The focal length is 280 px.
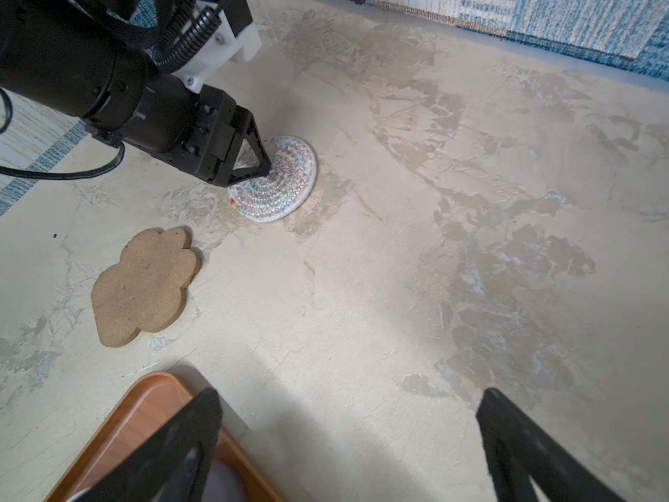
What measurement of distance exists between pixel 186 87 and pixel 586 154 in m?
0.34

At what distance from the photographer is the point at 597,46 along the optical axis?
0.930 ft

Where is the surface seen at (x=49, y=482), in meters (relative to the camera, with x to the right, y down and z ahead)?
(-0.248, 0.190, 0.263)

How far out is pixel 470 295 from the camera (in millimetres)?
223

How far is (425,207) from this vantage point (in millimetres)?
261

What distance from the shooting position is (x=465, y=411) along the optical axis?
19.7 cm

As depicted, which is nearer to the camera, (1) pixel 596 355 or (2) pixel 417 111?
(1) pixel 596 355

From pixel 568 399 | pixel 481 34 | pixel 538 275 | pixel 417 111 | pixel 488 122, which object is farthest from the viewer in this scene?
pixel 481 34

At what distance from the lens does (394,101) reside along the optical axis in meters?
0.32

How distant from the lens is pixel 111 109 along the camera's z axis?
185 mm

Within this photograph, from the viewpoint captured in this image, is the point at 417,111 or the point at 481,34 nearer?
the point at 417,111

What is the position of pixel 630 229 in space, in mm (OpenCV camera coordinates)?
(233, -16, 209)

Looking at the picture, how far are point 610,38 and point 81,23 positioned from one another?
1.467 feet

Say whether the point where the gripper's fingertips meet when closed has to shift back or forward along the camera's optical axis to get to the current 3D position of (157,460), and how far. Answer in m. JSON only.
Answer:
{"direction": "back", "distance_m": 0.026}

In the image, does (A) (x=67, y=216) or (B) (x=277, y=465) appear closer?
(B) (x=277, y=465)

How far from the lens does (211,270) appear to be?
0.986ft

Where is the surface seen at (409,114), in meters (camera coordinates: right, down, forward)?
(0.084, -0.141, 0.307)

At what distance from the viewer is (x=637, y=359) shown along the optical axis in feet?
0.59

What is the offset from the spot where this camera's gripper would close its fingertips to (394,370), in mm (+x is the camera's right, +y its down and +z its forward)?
(43, 38, 124)

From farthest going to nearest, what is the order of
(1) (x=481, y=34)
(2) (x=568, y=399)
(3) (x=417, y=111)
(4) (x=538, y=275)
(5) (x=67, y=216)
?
(5) (x=67, y=216) > (1) (x=481, y=34) > (3) (x=417, y=111) > (4) (x=538, y=275) > (2) (x=568, y=399)

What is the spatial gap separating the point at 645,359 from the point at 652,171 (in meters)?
0.15

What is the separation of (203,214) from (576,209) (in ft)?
1.20

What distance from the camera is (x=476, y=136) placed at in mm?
275

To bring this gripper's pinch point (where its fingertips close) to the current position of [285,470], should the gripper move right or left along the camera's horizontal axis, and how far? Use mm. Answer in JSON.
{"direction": "left", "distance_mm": 40}

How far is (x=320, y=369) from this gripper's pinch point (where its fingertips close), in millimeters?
146

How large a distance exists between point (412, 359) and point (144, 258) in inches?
11.70

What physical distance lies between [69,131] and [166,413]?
0.50 metres
